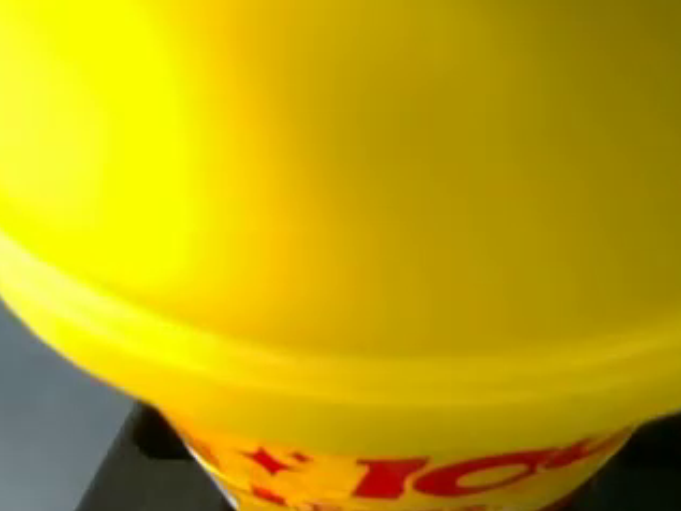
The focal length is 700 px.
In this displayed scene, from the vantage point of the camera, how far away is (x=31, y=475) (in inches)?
9.17

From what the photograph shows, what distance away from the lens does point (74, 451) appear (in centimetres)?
23.7

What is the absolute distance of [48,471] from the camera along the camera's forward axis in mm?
234

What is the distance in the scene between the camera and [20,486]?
0.231 m

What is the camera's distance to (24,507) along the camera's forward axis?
227mm
